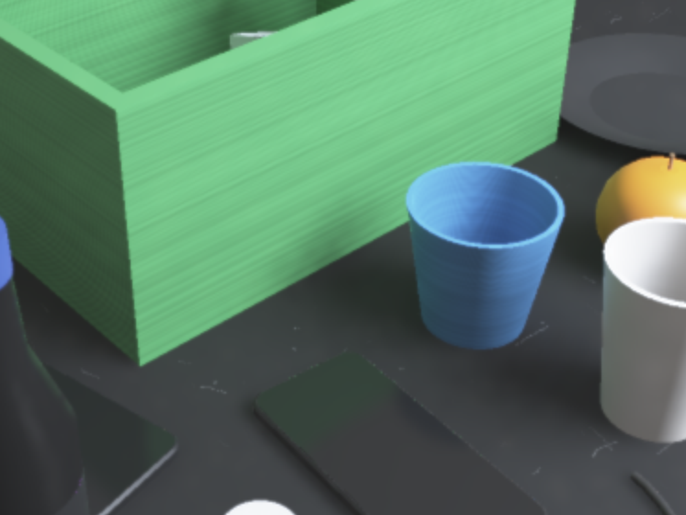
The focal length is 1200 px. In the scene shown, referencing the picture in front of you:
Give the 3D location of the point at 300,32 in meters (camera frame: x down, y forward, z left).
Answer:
(-0.126, 0.666, 0.024)

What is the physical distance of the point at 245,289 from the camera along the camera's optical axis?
72.9 centimetres

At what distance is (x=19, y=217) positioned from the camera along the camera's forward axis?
0.741 m

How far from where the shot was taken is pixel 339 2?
1.001 metres

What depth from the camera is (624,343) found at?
0.627 meters

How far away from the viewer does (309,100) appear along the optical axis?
69.3 cm

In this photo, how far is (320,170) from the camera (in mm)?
729

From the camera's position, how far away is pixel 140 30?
898mm

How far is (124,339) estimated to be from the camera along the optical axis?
69.4 centimetres

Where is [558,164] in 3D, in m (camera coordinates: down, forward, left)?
(-0.067, 0.881, -0.153)

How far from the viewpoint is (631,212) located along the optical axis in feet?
2.421
